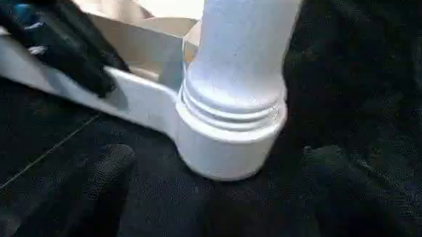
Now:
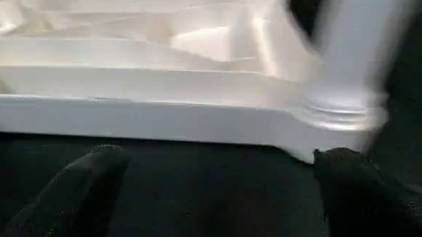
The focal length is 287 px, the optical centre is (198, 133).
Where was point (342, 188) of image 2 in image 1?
on the gripper
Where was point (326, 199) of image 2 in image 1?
on the gripper
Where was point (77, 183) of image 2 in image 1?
on the gripper
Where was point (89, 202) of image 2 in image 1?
on the gripper
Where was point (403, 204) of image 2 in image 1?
on the gripper
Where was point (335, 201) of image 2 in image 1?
on the gripper
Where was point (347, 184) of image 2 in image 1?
on the gripper
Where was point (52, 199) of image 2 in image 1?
on the gripper
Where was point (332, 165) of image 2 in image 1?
on the gripper
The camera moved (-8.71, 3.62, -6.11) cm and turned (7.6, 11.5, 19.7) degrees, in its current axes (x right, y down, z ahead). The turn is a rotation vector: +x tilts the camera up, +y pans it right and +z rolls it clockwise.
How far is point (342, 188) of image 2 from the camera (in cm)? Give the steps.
In image 1: it moves with the camera, so can't triangulate
Estimated depth ≈ 8.1 cm
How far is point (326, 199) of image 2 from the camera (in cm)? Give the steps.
In image 1: it moves with the camera, so can't triangulate
Estimated depth ≈ 8.9 cm
